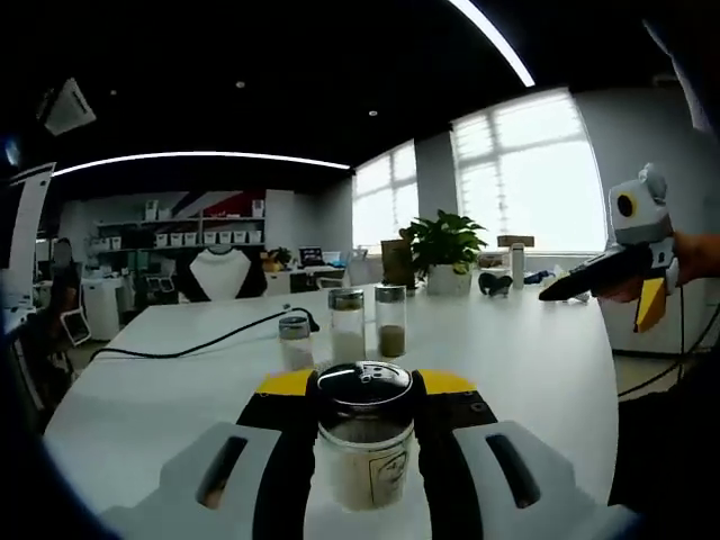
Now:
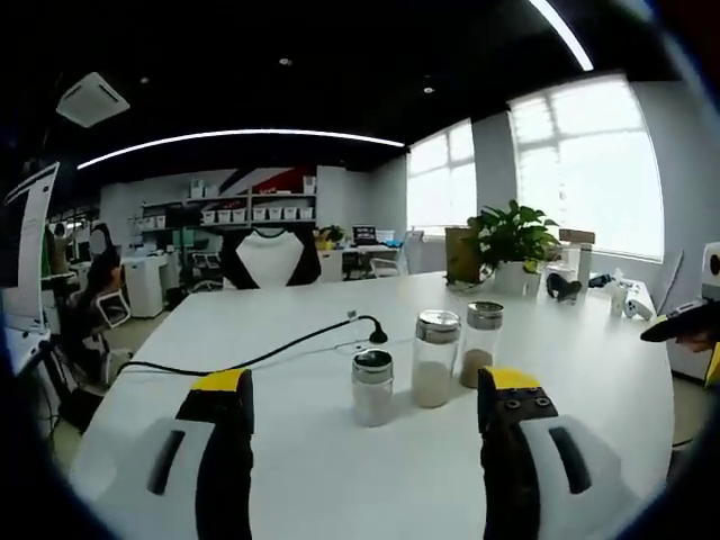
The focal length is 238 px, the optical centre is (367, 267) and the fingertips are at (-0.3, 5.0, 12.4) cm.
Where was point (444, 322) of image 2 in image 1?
[351, 293]
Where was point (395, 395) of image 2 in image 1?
[317, 363]
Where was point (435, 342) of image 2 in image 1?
[343, 308]
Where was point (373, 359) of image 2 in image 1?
[293, 321]
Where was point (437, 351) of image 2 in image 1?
[348, 320]
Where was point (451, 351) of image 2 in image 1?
[360, 318]
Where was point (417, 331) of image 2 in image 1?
[329, 302]
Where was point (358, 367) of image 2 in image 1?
[281, 325]
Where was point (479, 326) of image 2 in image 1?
[385, 300]
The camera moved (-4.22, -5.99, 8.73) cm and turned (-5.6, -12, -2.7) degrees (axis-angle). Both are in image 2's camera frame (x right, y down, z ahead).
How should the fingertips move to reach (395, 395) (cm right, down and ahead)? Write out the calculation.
Match in image 1: (317, 363)
Lens distortion: too large to triangulate
Depth by eye ≈ 29.6 cm
Right of the camera ≈ 3.9 cm
Down from the camera ≈ 17.8 cm
From the fingertips = (right, down, depth) - fingertips = (3.9, 17.8, 29.6) - (-0.3, 5.0, 12.4) = (4.2, 12.8, 17.2) cm
Between the fingers? no
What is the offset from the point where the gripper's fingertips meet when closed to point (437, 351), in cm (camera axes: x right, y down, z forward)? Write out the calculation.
Match in image 1: (348, 320)
Lens distortion: too large to triangulate
Depth by eye ≈ 25.0 cm
Right of the camera ≈ 7.9 cm
Down from the camera ≈ 9.5 cm
From the fingertips = (right, down, depth) - fingertips = (7.9, 9.5, 25.0) - (-0.3, 5.0, 12.4) = (8.2, 4.5, 12.6) cm
Between the fingers? no
